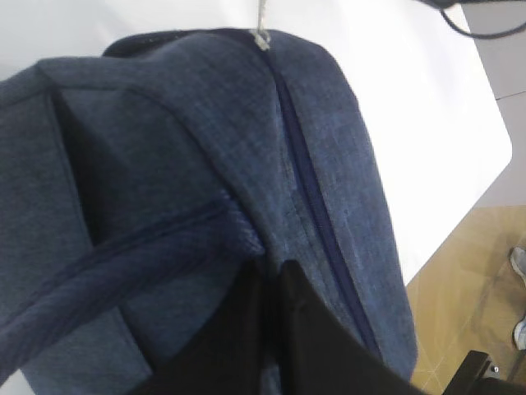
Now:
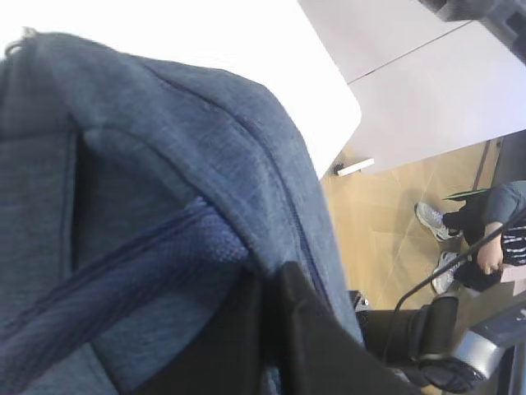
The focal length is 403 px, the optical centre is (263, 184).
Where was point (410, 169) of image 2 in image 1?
[513, 210]
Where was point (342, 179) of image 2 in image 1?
hidden
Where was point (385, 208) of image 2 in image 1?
[477, 247]
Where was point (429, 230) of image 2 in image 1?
[520, 279]
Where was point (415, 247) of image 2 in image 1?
[502, 295]
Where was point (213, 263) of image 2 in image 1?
moved
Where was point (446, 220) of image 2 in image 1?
out of view
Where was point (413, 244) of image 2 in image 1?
[501, 292]
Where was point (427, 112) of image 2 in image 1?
out of view
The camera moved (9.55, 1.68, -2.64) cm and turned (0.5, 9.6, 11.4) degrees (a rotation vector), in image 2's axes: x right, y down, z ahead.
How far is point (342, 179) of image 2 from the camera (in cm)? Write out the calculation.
Same point in image 1: hidden, so can't triangulate
Estimated depth ≈ 197.5 cm
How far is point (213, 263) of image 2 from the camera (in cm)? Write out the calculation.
Same point in image 1: it moved, so can't triangulate
Estimated depth ≈ 9.9 cm
